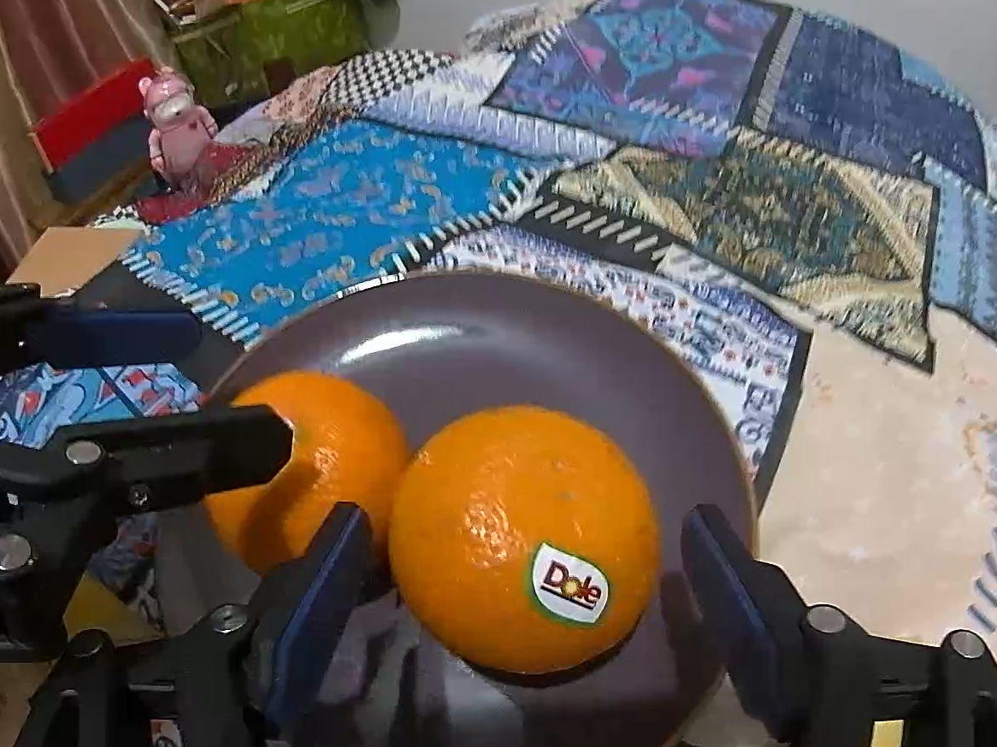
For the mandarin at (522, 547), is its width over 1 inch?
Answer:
yes
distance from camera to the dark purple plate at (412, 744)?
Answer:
4.7 inches
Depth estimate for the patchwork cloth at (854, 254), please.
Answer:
11.0 inches
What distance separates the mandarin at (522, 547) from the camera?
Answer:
4.1 inches
